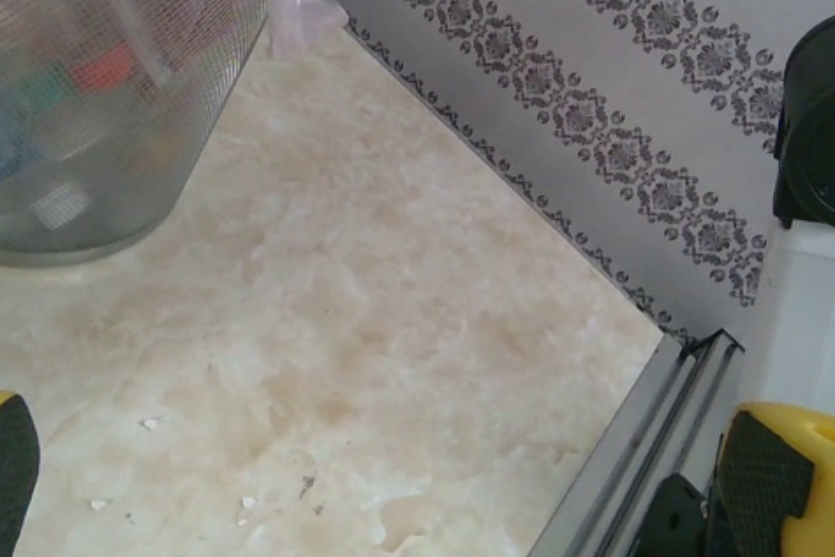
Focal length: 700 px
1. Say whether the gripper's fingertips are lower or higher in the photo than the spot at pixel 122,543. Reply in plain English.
In the photo, the gripper's fingertips appear higher than the spot at pixel 122,543.
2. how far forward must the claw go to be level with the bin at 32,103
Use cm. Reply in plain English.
Estimated 24.1 cm.
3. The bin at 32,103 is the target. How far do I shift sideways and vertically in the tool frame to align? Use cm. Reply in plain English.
Move the gripper 16.5 cm left and 4.0 cm down.
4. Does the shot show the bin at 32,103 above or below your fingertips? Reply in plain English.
The bin at 32,103 appears above the fingertips in the shot.
